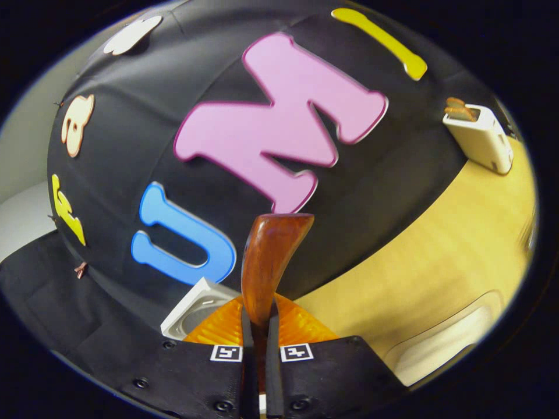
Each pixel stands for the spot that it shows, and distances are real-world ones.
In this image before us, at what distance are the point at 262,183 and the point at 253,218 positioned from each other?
0.09m

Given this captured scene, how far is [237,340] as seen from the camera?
6.9 cm

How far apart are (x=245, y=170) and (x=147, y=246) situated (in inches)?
13.96

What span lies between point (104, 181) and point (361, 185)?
2.104 ft

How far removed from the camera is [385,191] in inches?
15.31

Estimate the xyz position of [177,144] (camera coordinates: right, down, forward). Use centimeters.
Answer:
(-19.0, -14.6, 29.8)

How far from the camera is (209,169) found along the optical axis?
1.080 feet

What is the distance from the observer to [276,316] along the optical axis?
93mm

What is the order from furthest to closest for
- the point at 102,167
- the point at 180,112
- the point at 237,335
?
the point at 102,167
the point at 180,112
the point at 237,335

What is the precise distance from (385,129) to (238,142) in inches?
11.97

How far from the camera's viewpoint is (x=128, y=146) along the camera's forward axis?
29.4 centimetres

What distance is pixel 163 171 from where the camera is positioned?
324mm

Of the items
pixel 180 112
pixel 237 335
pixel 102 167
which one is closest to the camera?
pixel 237 335

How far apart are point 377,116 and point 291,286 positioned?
0.57 meters

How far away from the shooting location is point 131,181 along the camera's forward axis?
0.33m

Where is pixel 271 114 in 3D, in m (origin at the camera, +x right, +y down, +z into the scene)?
(-0.008, -0.188, 0.286)

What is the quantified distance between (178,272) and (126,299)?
40.0cm

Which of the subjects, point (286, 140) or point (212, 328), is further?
point (286, 140)

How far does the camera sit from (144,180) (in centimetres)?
32.9

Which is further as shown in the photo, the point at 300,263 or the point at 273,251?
the point at 300,263

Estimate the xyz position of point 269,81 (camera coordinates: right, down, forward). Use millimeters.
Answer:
(-6, -256, 255)

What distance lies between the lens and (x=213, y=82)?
25.1cm
